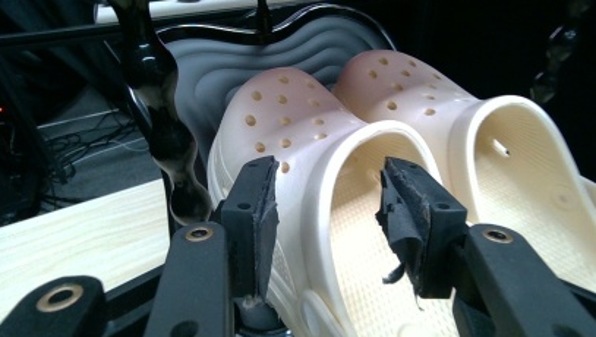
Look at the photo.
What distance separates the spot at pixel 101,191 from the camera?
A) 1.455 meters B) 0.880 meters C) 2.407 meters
A

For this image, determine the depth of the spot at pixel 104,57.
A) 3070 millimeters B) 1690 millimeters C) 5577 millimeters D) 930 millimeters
B

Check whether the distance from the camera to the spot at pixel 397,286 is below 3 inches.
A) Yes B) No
B

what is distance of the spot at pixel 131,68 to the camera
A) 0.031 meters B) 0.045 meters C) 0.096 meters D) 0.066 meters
C

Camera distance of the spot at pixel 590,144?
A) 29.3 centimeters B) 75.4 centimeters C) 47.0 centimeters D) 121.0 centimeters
B

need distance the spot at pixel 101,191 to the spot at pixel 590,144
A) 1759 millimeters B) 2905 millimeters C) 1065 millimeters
A

